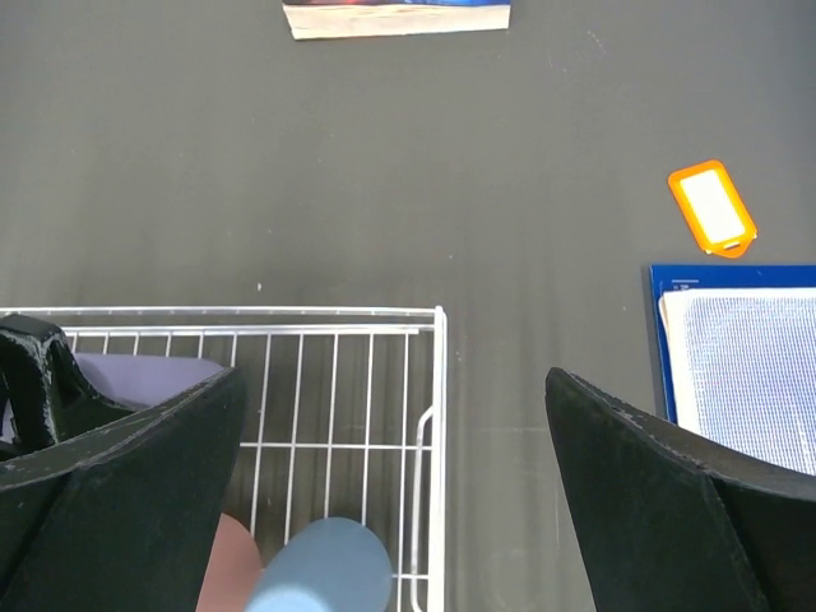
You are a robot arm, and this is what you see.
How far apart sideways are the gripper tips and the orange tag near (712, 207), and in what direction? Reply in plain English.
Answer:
I need to move sideways to line up with the orange tag near (712, 207), and the move is 263 millimetres right.
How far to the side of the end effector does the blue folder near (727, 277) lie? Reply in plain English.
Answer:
The left/right gap between the gripper fingers and the blue folder near (727, 277) measures 263 millimetres right.
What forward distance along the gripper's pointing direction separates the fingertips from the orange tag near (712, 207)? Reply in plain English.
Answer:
Measured along the approach axis, the fingertips are short of the orange tag near (712, 207) by 257 millimetres.
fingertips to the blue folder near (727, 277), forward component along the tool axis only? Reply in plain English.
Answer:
Measured along the approach axis, the fingertips are short of the blue folder near (727, 277) by 197 millimetres.
